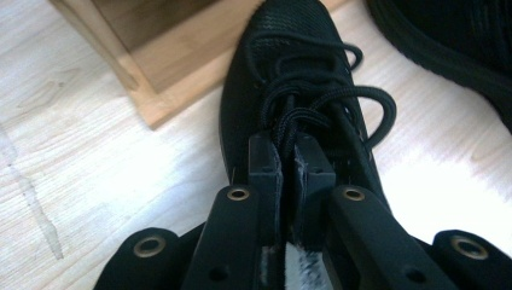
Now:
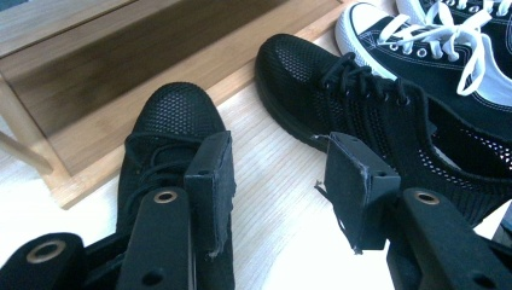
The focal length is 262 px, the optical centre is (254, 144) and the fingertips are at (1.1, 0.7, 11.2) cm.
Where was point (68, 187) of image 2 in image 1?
[155, 105]
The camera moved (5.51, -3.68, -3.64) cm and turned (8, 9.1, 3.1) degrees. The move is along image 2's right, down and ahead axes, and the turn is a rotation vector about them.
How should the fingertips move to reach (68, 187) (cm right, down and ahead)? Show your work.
Same point in image 1: (155, 105)
Lens distortion: small
Without the rotation = (155, 105) rotated by (-8, -9.1, -3.1) degrees = (104, 147)
Parallax in y = 147 − 187 = -40 px
Pixels from centre = 147 − 144 = 3 px
Depth = (focal length × move down − pixels from centre × move ahead) / parallax = (262 × (-3.68) − 3 × (-3.64)) / (-40) = (-964.16 − (-10.92)) / (-40) = -953.24 / (-40) = 23.8 cm
Right of the camera ≈ -17.1 cm
Down from the camera ≈ 4.0 cm
Offset = (right, down, depth) − fingertips = (-17.1, 4.0, 23.8) − (1.1, 0.7, 11.2) = (-18.2, 3.3, 12.6) cm
Between the fingers? no
